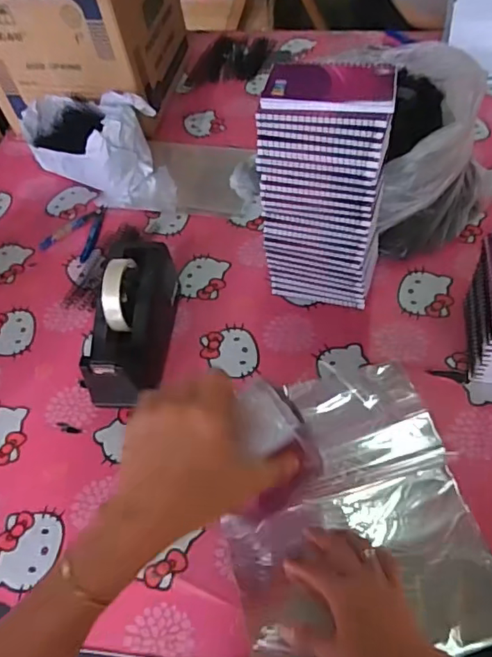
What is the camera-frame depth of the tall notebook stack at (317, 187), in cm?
65.5
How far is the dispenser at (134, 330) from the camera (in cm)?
66.7
